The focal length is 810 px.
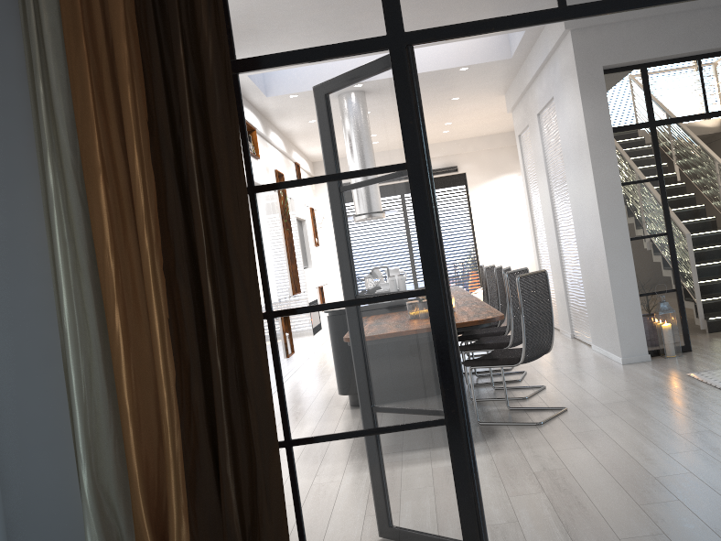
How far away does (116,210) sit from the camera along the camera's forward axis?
120 inches

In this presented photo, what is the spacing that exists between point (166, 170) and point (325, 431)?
3.97 ft

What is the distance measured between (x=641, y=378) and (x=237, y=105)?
4.55 m

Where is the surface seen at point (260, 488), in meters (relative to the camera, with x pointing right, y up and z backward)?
(-0.35, -0.76, -2.89)

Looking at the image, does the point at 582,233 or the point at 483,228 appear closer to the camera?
the point at 582,233

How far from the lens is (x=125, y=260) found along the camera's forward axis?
3.04 m

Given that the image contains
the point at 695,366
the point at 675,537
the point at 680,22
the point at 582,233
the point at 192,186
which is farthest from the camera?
the point at 582,233

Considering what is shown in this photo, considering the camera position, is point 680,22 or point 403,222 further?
point 680,22

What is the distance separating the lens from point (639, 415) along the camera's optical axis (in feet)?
17.5

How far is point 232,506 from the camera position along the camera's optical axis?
2927 mm

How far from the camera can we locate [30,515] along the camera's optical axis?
316 centimetres

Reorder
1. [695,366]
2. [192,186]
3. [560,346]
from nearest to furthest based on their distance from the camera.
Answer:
[192,186] < [695,366] < [560,346]

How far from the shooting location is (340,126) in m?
3.28

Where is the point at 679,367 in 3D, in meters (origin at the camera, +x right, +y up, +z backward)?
(2.66, -0.81, -6.78)

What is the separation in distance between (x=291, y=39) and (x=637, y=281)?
205 inches

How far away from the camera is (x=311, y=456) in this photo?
10.8 ft

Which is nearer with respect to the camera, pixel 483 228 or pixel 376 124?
pixel 376 124

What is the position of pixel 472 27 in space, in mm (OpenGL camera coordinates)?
(451, 977, -3225)

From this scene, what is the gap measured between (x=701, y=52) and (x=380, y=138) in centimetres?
530

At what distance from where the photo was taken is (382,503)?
3293 mm

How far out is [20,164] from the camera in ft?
10.3

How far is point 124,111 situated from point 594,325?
6.33m

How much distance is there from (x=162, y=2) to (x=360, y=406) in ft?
5.74
